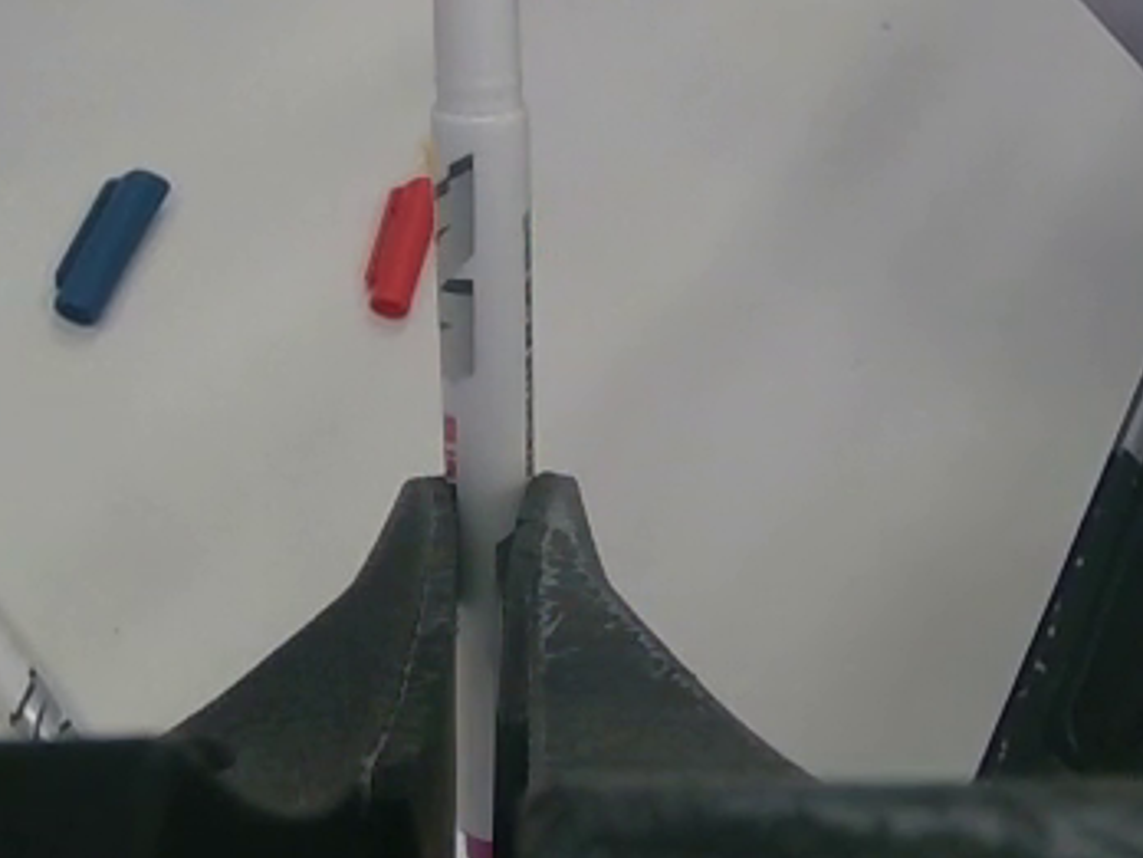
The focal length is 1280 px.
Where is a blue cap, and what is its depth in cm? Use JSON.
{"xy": [110, 244], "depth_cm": 30.5}
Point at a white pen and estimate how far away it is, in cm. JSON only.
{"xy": [481, 149], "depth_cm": 12.7}
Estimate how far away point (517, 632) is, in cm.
9.9
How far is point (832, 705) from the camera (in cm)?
36.5
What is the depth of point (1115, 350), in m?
0.508
